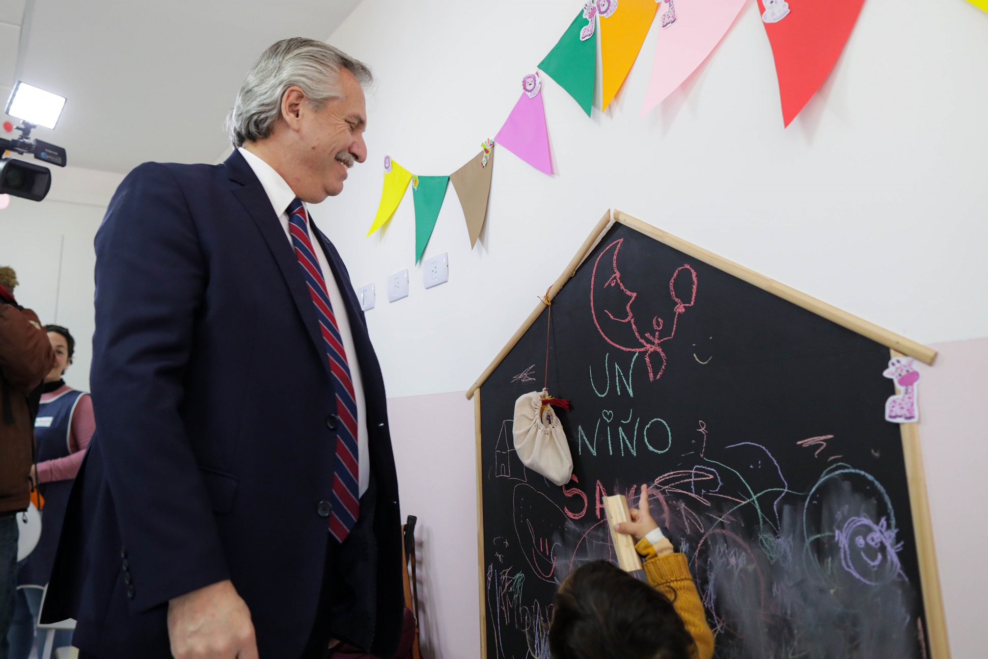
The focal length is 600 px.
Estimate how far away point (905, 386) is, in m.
0.955
